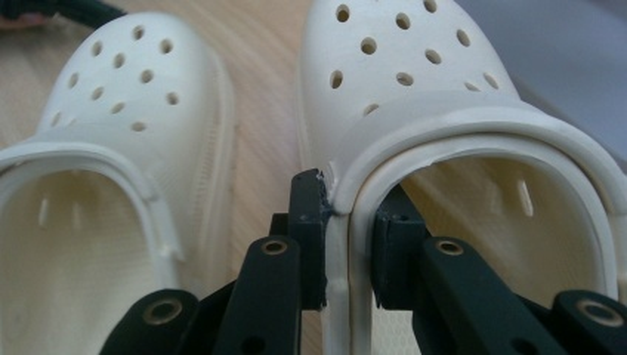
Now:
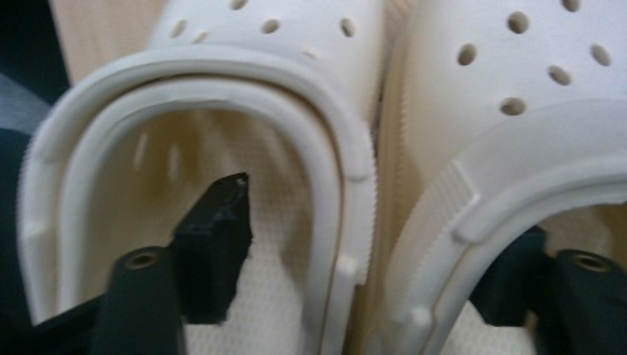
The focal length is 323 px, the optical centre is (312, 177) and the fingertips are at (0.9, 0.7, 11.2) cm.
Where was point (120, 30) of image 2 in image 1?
[19, 121]
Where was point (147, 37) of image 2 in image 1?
[35, 128]
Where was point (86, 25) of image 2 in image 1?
out of view
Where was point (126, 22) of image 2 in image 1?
[26, 113]
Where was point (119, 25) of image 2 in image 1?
[20, 117]
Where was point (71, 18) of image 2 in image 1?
out of view
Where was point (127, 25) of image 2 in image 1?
[28, 115]
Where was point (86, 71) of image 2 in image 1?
out of view
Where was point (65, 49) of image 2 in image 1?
out of view
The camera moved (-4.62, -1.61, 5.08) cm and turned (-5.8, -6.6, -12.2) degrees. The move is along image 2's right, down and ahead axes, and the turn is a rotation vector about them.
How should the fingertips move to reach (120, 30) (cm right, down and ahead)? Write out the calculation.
In image 1: (19, 121)
Lens distortion: small, but the parallax is too slight for a reliable depth
Estimated depth ≈ 20.4 cm
Right of the camera ≈ -12.3 cm
Down from the camera ≈ -9.4 cm
From the fingertips = (right, down, depth) - fingertips = (-12.3, -9.4, 20.4) - (0.9, 0.7, 11.2) = (-13.2, -10.1, 9.2) cm
Between the fingers? no
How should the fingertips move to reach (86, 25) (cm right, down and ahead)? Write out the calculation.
In image 1: out of view, so can't triangulate
Estimated depth ≈ 20.8 cm
Right of the camera ≈ -14.8 cm
Down from the camera ≈ -9.9 cm
From the fingertips = (right, down, depth) - fingertips = (-14.8, -9.9, 20.8) - (0.9, 0.7, 11.2) = (-15.7, -10.6, 9.6) cm
Between the fingers? no
